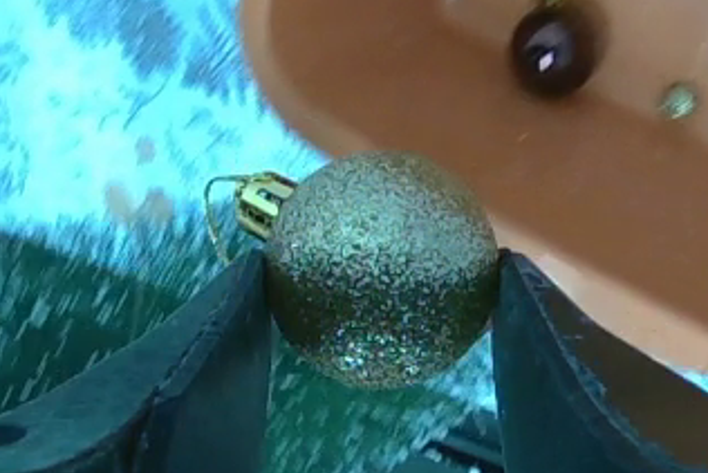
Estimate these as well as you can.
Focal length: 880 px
required jaw opening for the gold glitter ball at x=382, y=256 ... 1.4 inches
the gold glitter ball at x=382, y=256 z distance from camera ... 5.1 inches
